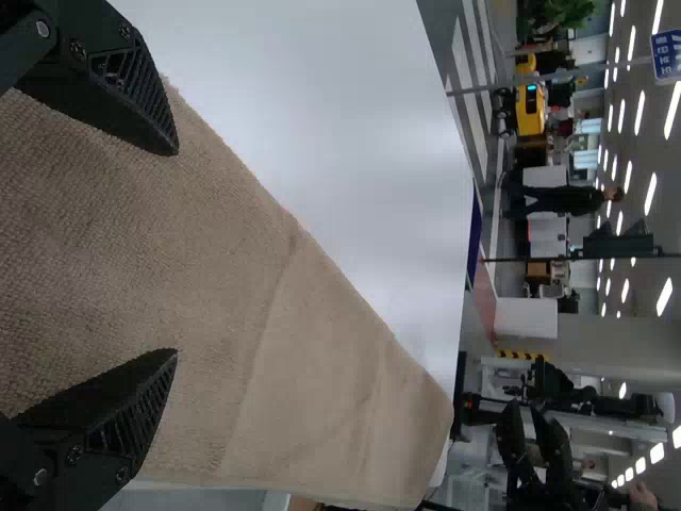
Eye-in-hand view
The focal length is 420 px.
Can you measure pixel 196,159 to pixel 44,170, in metres? Leave out the unit.
0.073
Pixel 610,457 is how far from the camera, in metres? Leave out the unit.
6.770
how far between pixel 197,318 and pixel 524,21
(in metres) Leave out the unit.
10.169
How much distance separates the camera from pixel 44,170, in metres? Leave out the unit.
0.154
Pixel 524,21 and pixel 196,159: which of them is farther from the lens?
pixel 524,21
Report the depth value at pixel 350,355. (in metres) Leave out the unit.
0.361
